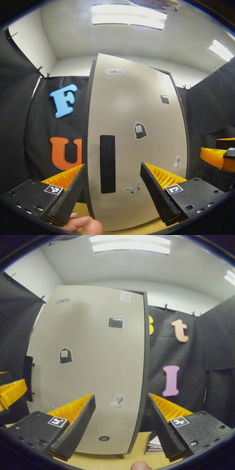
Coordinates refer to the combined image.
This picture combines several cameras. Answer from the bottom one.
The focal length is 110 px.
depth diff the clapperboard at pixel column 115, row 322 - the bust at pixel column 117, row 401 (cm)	5.9
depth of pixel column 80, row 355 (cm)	28.1
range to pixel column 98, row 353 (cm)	29.2
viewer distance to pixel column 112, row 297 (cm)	35.3
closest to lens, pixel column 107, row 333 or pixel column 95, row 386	pixel column 95, row 386
